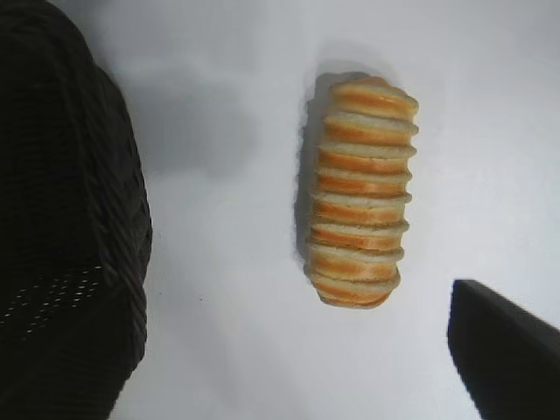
Using depth, how far is the basket @ <61, 220> from the bread @ <360, 193>?
A. 2.5 cm
B. 5.0 cm
C. 9.8 cm
D. 19.4 cm

D

What is the depth separation between the bread @ <360, 193> and the basket @ <61, 220>, the farther of the two?
A. 6.7 cm
B. 11.6 cm
C. 3.9 cm
D. 20.0 cm

C

Quick one: depth of the spot at <242, 273>?
A. 19.9 cm
B. 30.7 cm

B

For this image, determine the depth of the spot at <212, 292>.
A. 30.9 cm
B. 51.7 cm

A

Between the spot at <212, 292> and the spot at <430, 174>, how far is it?
A. 30.8 cm
B. 16.7 cm

B

Estimate the true distance between the spot at <306, 156> and the spot at <167, 178>.
A. 18.3 cm
B. 9.2 cm

B

